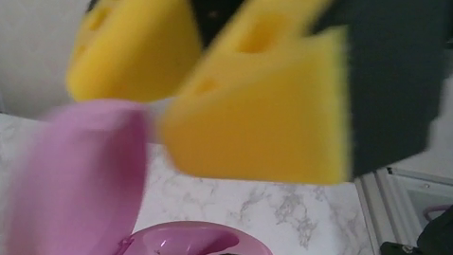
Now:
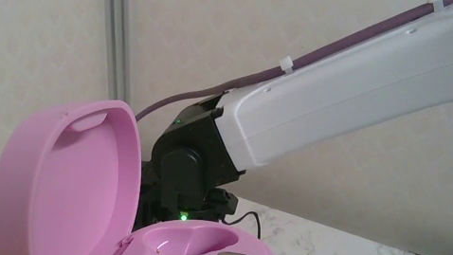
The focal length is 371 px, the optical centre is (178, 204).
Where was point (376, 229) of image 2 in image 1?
hidden
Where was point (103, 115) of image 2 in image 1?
moved
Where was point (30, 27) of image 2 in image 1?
out of view
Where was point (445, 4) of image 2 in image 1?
out of view
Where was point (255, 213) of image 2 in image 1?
hidden
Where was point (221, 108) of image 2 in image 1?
moved
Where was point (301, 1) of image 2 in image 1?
out of view
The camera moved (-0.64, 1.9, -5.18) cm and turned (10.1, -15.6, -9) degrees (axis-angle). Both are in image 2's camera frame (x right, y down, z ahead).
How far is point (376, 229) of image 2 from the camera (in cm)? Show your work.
Match in image 1: hidden, so can't triangulate
Estimated depth ≈ 69.9 cm
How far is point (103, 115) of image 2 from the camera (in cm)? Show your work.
Match in image 1: it moved, so can't triangulate
Estimated depth ≈ 8.7 cm
